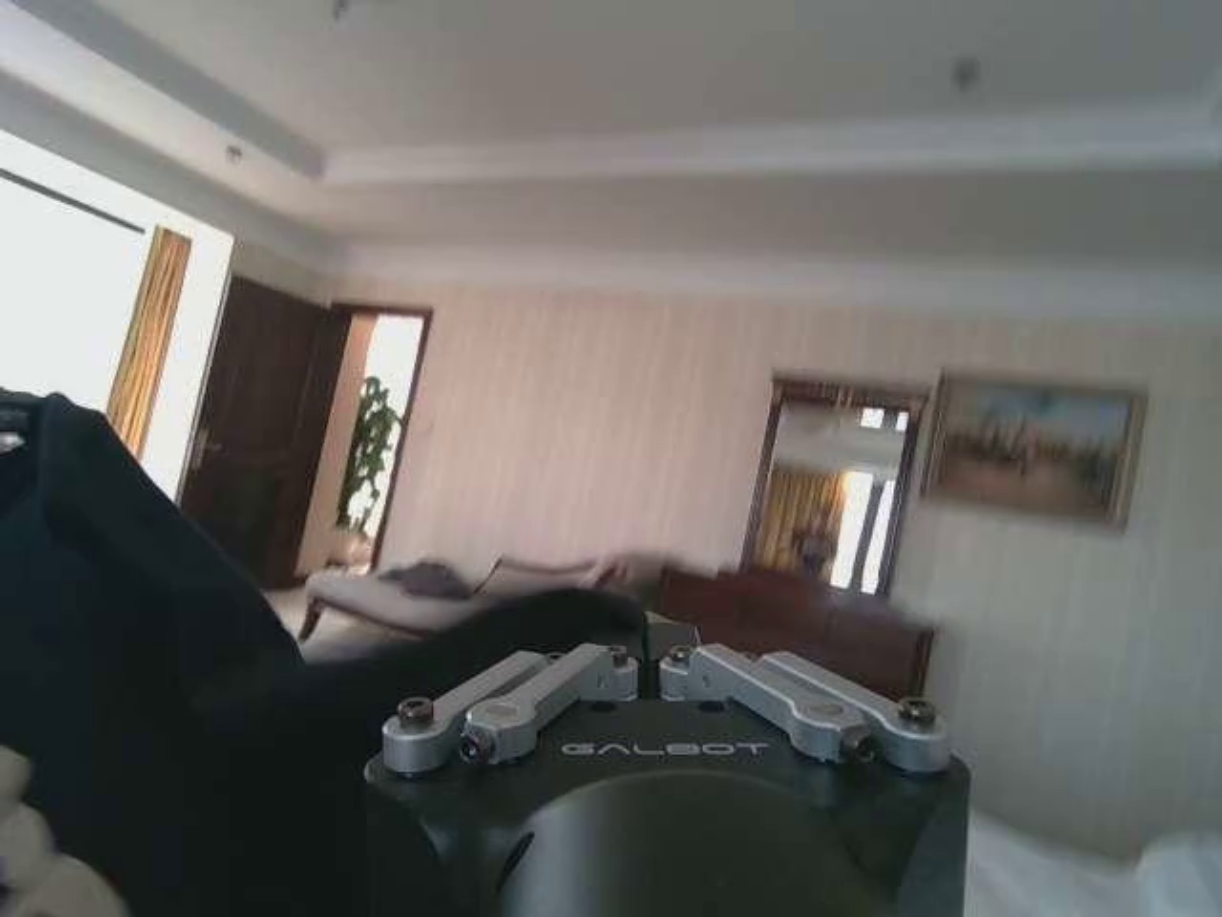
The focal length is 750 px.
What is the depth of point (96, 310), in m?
4.700
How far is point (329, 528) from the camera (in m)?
5.271
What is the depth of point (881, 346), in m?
3.528
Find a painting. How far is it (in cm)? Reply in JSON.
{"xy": [1032, 446], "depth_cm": 317.7}
